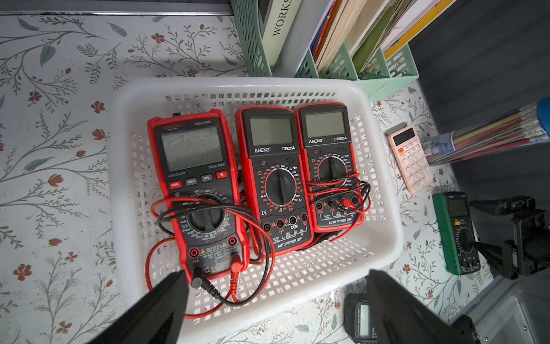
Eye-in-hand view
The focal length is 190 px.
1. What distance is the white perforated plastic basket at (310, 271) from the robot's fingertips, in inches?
7.4 in
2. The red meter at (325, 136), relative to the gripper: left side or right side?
Right
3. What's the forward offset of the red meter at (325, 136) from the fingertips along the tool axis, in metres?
0.225 m
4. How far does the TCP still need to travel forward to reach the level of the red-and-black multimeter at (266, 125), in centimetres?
19.5 cm
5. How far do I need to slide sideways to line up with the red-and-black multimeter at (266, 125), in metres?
Left 0.011 m
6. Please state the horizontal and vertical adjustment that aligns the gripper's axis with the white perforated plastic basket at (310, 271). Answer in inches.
Right 1.9 in, down 5.6 in
